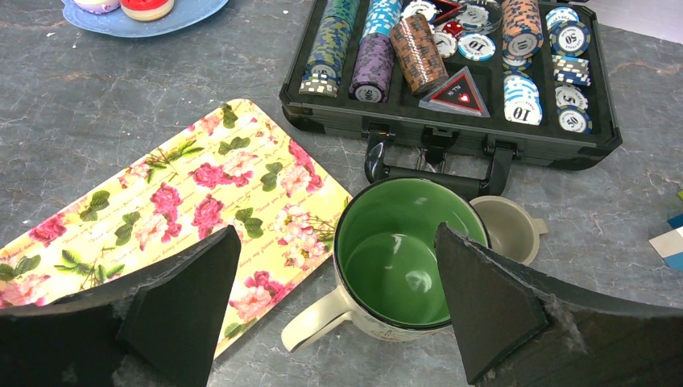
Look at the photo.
Which lateral side of the green-lined mug @ x=387, y=296, as seen in the photo, are the fingertips on?

left

i want the small beige cup @ x=515, y=230 where the green-lined mug @ x=387, y=296 is. how far left/right, up/down and forward/back in camera terms?

left 11.0 cm, down 6.0 cm and forward 0.9 cm

